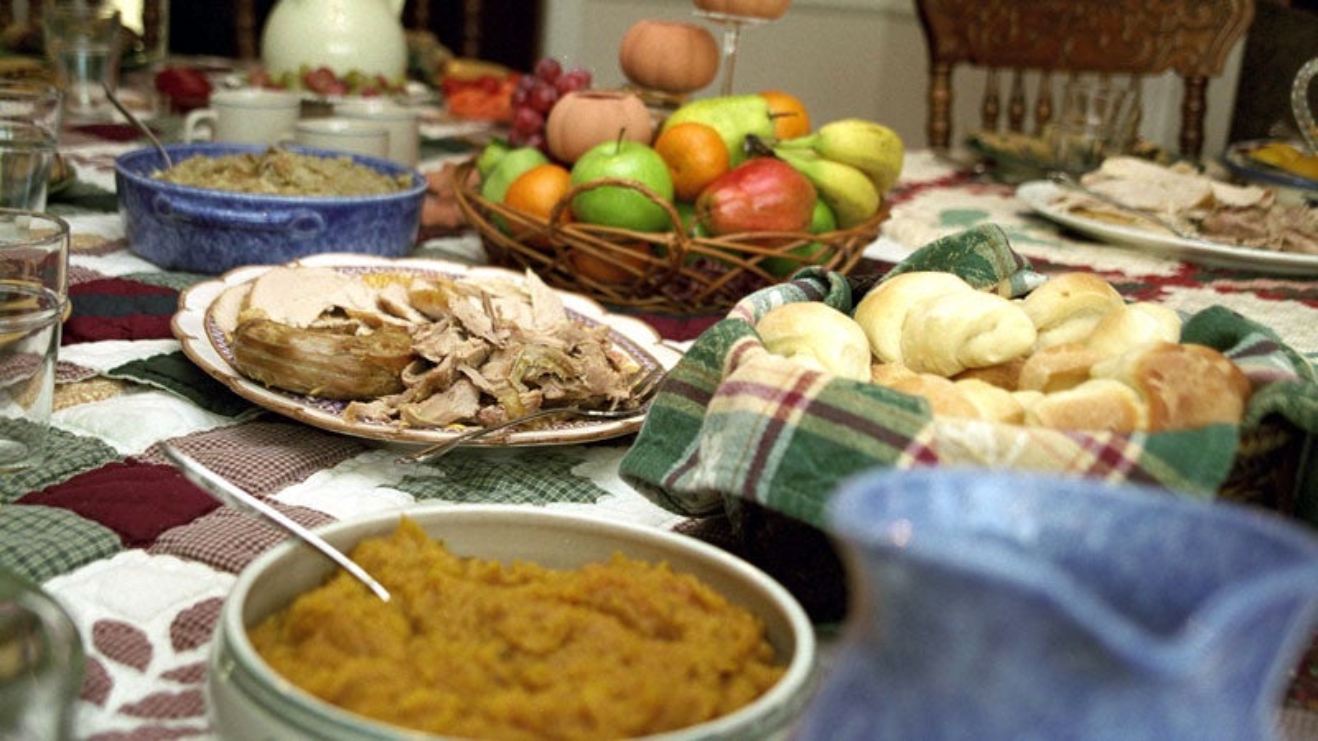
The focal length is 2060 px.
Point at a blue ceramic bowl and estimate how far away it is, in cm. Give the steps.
Pixel: (256, 216)
Edges: (121, 209), (417, 223)
Span in pixels = sqrt((417 - 121)^2 + (223 - 209)^2) = 296 px
True span: about 24.6 cm
Depth = focal length * true span / span in pixels = 2060 * 24.6 / 296 = 171.2 cm
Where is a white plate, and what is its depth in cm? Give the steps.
Pixel: (330, 412)
Edges: (177, 333), (676, 363)
Span in pixels = sqrt((676 - 177)^2 + (363 - 333)^2) = 500 px
True span: about 34.0 cm
Depth = focal length * true span / span in pixels = 2060 * 34.0 / 500 = 140.1 cm
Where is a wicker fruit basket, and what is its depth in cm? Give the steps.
Pixel: (651, 254)
Edges: (480, 234), (849, 270)
Span in pixels = sqrt((849 - 480)^2 + (270 - 234)^2) = 371 px
True span: about 30.8 cm
Depth = focal length * true span / span in pixels = 2060 * 30.8 / 371 = 171.0 cm
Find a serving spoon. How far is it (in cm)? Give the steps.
Pixel: (266, 512)
Edges: (160, 448), (387, 590)
Span in pixels = sqrt((387 - 160)^2 + (590 - 448)^2) = 268 px
True span: about 13.5 cm
Depth = focal length * true span / span in pixels = 2060 * 13.5 / 268 = 103.8 cm
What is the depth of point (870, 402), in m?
1.04
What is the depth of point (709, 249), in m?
1.67
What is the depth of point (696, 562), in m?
1.04
